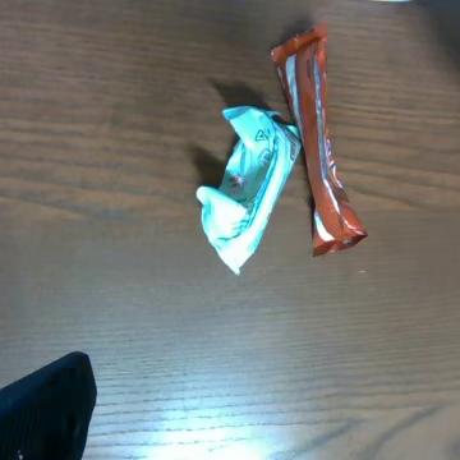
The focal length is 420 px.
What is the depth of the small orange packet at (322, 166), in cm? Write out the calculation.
Actual span ≈ 17.3 cm
Endpoints: (297, 35), (339, 249)
Apparent span = sqrt((339 - 297)^2 + (249 - 35)^2) = 218 px
Distance from the camera = focal length * actual span / apparent span = 420 * 17.3 / 218 = 33.3 cm
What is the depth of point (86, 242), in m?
0.301
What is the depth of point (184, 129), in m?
0.321
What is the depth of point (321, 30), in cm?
31.5
